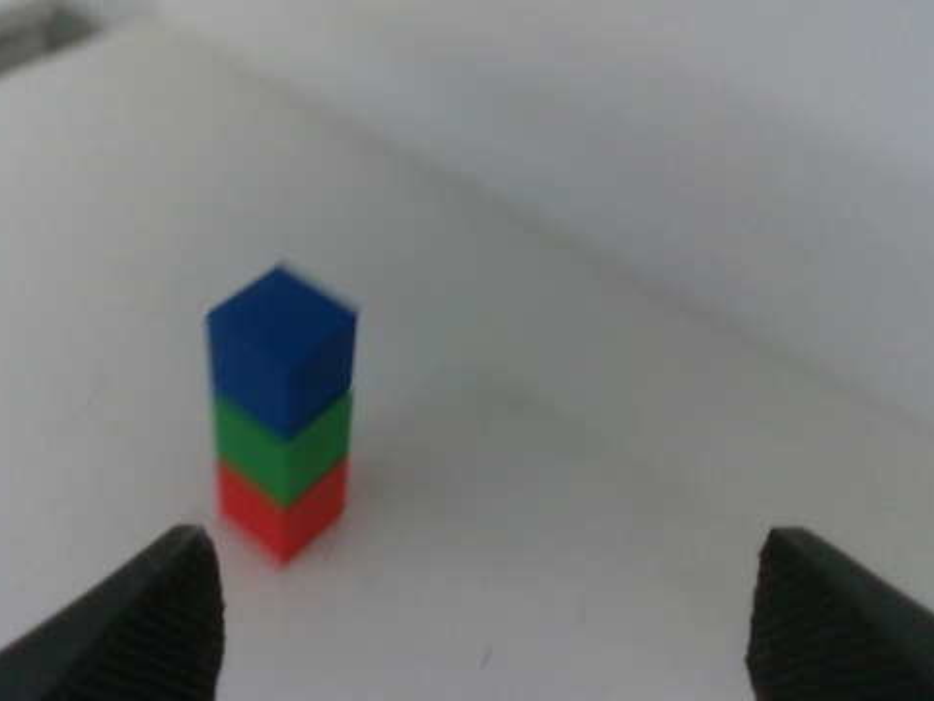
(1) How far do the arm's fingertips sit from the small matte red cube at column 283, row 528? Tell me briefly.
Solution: Something like 14.2 inches.
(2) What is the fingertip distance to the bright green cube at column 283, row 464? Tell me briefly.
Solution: I'd put it at 12.5 inches.
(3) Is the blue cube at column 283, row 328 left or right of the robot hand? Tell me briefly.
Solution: From what I can see, left.
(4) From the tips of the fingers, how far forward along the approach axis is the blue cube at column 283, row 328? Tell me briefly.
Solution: Around 10.8 inches forward.
